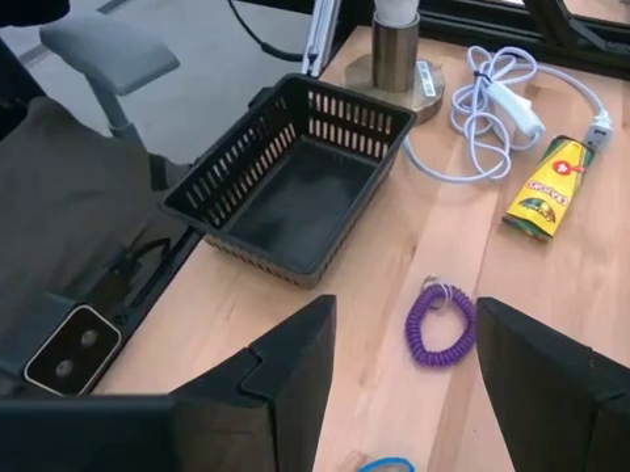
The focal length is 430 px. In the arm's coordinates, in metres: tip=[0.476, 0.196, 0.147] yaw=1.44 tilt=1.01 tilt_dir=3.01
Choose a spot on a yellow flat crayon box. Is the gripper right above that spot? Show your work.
Yellow flat crayon box: at (545, 186)
Where the gripper would land: (393, 443)
Gap right in the image ≈ 0.118 m
Gap up in the image ≈ 0.176 m
Image right, in the arm's axes = (cos(yaw), sin(yaw)) = (cos(1.44), sin(1.44)) = (0.130, 0.991)
Image up, in the arm's axes = (-sin(yaw), cos(yaw)) = (-0.991, 0.130)
Move = gap right × image right + gap up × image up = 0.118 × (0.130, 0.991) + 0.176 × (-0.991, 0.130) = (-0.159, 0.140) m
Target = tip + move = (0.476, 0.196) + (-0.159, 0.140) = (0.317, 0.336) m
Distance to move = √((-0.159)² + 0.140²) = 0.212 m
Lined up (within 0.02 m)? 0.212 ≥ 0.02, so no
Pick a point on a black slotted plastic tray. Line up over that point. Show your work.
Black slotted plastic tray: at (286, 177)
Where the gripper would land: (393, 443)
Gap right in the image ≈ -0.084 m
Gap up in the image ≈ 0.198 m
Image right, in the arm's axes = (cos(yaw), sin(yaw)) = (cos(1.44), sin(1.44)) = (0.130, 0.991)
Image up, in the arm's axes = (-sin(yaw), cos(yaw)) = (-0.991, 0.130)
Move = gap right × image right + gap up × image up = -0.084 × (0.130, 0.991) + 0.198 × (-0.991, 0.130) = (-0.207, -0.058) m
Target = tip + move = (0.476, 0.196) + (-0.207, -0.058) = (0.269, 0.138) m
Distance to move = √((-0.207)² + (-0.058)²) = 0.215 m
Lined up to begin with (within 0.02 m)? 0.215 ≥ 0.02, so no
